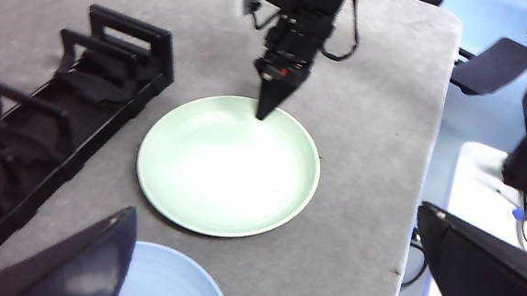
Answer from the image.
> How wide is the pale green plate, so I know how far to open the claw in centimetres? Reply in plain English.
Side to side, the width of the pale green plate is about 20.7 cm.
> Give me the range from the camera to the pale green plate. (Unit: centimetres) Reply in plain English.
From the viewpoint of this photo, the pale green plate is 48.4 cm away.
